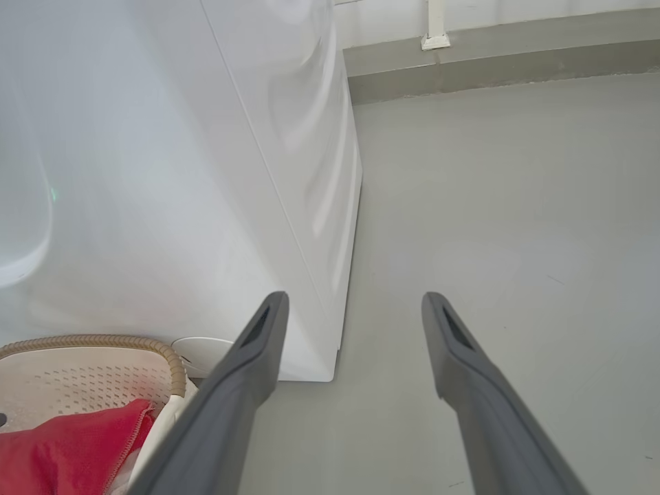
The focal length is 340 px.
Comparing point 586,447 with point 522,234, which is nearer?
point 586,447

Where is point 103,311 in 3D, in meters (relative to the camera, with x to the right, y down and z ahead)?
(-0.194, 0.055, 0.295)

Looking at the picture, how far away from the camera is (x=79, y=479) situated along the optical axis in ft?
0.915

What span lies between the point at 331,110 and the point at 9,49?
12.21 inches

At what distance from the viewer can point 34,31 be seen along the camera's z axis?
0.420 feet

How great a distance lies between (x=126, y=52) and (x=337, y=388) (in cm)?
34.8

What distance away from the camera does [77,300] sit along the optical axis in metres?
0.287

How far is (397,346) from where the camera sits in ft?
1.283

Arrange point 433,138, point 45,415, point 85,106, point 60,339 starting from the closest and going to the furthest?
1. point 85,106
2. point 60,339
3. point 45,415
4. point 433,138

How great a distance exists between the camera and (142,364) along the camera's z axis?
331 millimetres

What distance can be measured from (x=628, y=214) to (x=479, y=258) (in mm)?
212

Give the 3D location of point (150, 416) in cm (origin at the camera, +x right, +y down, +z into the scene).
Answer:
(-18.3, 17.2, 34.8)

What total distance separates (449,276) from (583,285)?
153 mm

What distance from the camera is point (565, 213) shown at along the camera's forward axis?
46.0 centimetres

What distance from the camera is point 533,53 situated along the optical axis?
2.232 ft

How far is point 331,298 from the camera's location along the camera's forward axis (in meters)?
0.368

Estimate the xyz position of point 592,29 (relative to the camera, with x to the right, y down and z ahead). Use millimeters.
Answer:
(579, -480, 693)

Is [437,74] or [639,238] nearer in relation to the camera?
[639,238]

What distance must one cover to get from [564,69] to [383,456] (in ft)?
2.685

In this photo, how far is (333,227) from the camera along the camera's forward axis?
387 millimetres

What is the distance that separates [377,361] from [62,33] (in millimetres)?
369

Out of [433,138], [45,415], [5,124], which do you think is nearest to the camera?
[5,124]

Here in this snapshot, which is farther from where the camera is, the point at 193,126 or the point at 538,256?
the point at 538,256
